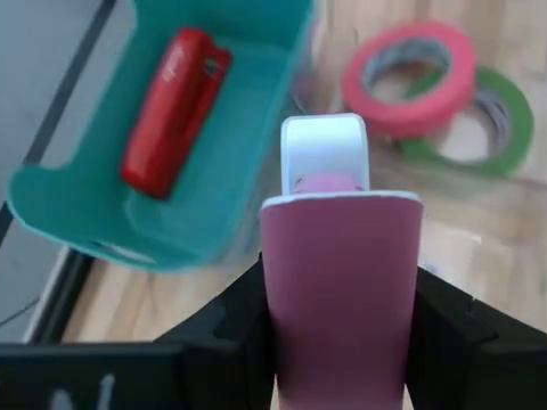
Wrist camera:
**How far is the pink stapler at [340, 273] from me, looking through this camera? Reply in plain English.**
The camera sees the pink stapler at [340, 273] at a depth of 71 millimetres.

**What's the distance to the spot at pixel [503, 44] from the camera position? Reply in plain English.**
Measured from the camera, the spot at pixel [503, 44] is 362 millimetres away.

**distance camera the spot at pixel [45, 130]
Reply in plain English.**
The spot at pixel [45, 130] lies at roughly 1455 millimetres from the camera.

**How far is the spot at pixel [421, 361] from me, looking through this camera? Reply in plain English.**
As far as I can tell, the spot at pixel [421, 361] is 77 millimetres from the camera.

